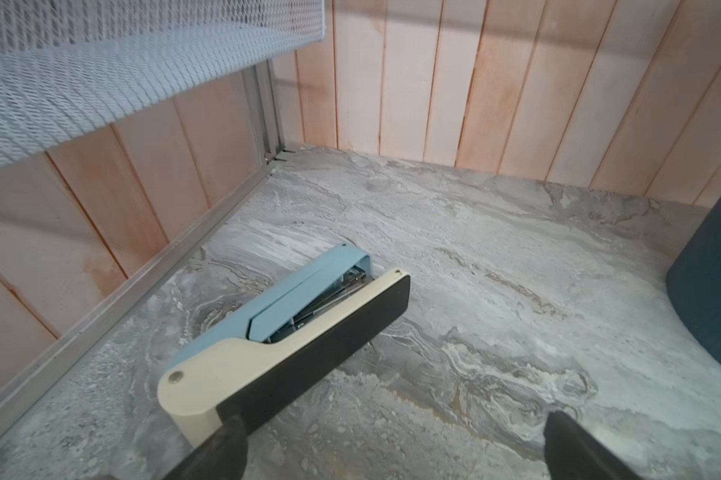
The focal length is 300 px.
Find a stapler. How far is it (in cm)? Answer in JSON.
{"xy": [258, 359], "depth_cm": 15.8}
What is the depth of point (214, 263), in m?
0.26
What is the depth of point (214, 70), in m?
0.19
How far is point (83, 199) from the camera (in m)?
0.25
